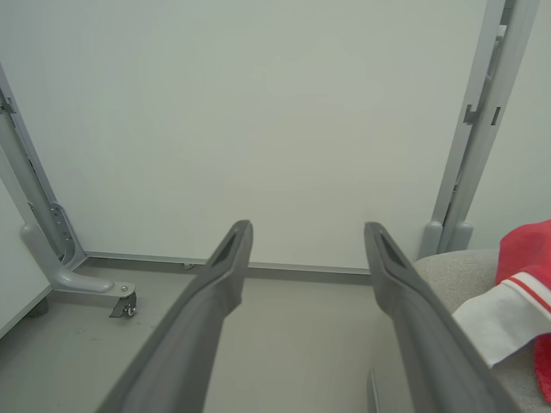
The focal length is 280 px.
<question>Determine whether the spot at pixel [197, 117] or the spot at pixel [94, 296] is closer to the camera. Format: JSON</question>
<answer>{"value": "spot at pixel [197, 117]"}</answer>
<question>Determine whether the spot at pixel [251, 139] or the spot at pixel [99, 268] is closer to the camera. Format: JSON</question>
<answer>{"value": "spot at pixel [251, 139]"}</answer>
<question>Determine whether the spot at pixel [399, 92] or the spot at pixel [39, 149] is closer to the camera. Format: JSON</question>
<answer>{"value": "spot at pixel [399, 92]"}</answer>
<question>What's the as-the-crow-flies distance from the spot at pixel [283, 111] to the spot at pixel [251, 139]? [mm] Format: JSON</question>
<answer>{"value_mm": 93}</answer>
